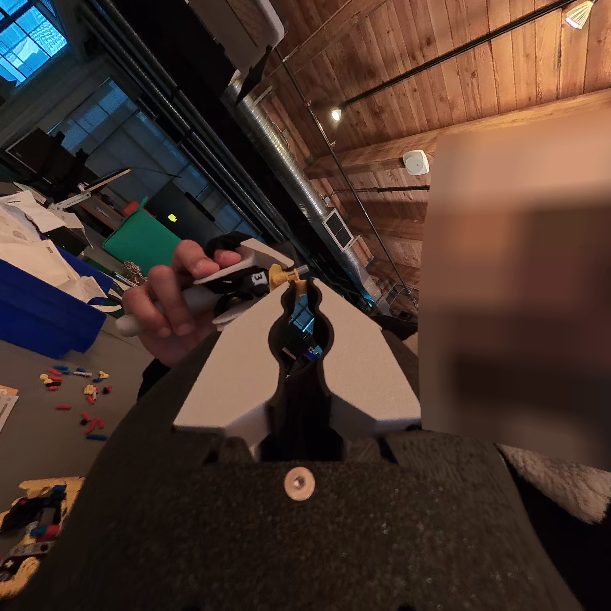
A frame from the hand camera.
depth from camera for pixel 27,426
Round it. 28cm
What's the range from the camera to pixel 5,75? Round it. 458cm
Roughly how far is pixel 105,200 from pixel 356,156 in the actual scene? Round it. 335cm
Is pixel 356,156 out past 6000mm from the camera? no
